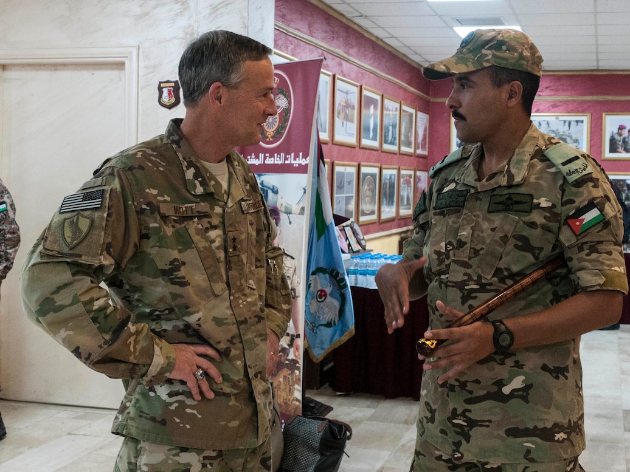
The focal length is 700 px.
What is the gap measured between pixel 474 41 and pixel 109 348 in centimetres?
118

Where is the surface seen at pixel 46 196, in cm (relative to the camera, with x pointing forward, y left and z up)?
(480, 184, 27)

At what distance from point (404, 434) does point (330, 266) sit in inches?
48.7

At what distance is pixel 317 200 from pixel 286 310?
2.08 metres

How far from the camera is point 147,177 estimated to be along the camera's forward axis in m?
1.66

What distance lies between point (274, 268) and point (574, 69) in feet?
32.0

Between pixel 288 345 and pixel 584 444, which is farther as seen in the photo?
pixel 288 345

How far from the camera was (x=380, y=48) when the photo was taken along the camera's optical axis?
28.8ft

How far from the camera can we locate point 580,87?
1061 cm

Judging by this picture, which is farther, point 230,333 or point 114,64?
point 114,64

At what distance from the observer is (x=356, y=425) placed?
464 centimetres

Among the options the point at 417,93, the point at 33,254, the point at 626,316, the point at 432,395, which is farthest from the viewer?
the point at 417,93

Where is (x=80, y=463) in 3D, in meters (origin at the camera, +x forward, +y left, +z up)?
(3.81, 1.28, -1.24)

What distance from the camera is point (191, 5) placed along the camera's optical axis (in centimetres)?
435

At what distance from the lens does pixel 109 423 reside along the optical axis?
4.47m

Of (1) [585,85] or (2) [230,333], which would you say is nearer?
(2) [230,333]

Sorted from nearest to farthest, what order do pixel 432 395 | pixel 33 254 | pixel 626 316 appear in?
pixel 33 254
pixel 432 395
pixel 626 316

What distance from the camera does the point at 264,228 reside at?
2026 millimetres

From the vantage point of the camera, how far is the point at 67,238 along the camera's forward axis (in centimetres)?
151

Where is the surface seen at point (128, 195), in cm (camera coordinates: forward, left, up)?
(161, 43, 9)

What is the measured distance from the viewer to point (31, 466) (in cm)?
374

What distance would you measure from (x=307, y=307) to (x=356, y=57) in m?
4.38

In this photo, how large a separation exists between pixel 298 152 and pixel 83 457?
2.08 meters
